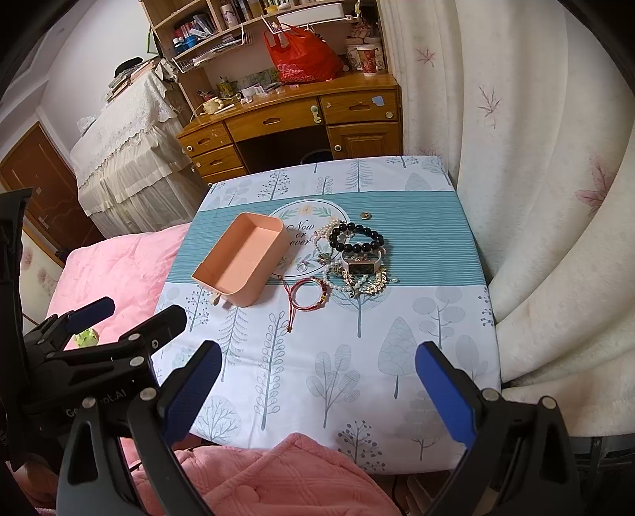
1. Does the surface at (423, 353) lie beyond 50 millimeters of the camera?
yes
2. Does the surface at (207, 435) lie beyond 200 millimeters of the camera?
yes
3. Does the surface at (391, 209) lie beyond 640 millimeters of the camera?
no
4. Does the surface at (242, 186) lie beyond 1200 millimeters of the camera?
no
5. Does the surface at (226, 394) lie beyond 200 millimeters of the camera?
yes
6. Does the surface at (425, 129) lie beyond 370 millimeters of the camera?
yes
